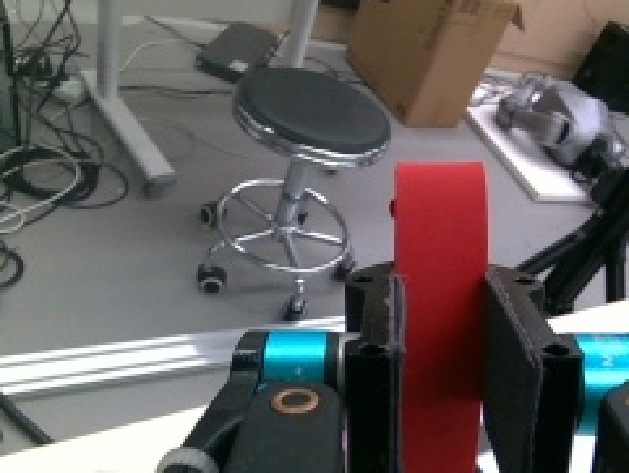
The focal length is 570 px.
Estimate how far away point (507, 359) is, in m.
0.09
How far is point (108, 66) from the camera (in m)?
1.46
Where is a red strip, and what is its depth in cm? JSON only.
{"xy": [439, 189], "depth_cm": 10.4}
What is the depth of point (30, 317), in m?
1.09
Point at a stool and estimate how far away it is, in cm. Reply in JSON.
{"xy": [304, 113], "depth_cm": 108.1}
